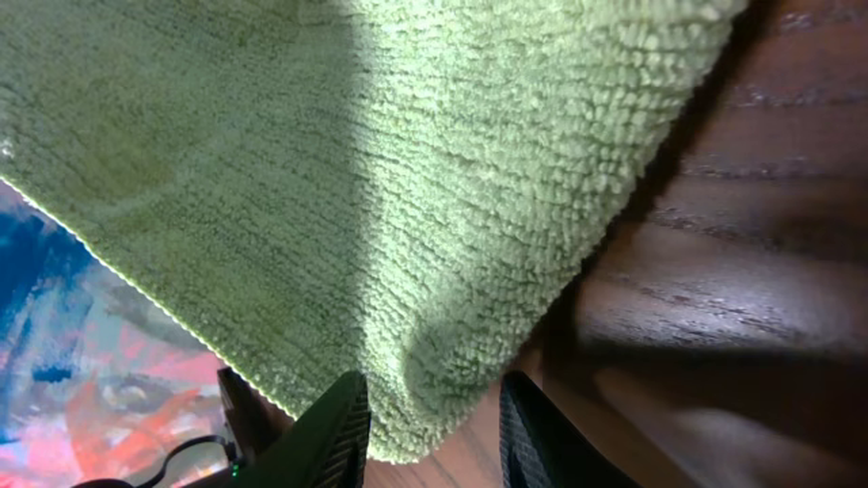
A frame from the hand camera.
The cloth at pixel <342, 168> — how far ahead of the fingertips along the approach axis? Roughly is fine. Roughly 4 centimeters.
Tell me the horizontal and vertical moves to align the end effector with the cloth at pixel <342, 168>. Roughly is fine. Slide 2 centimeters to the left and 4 centimeters up.
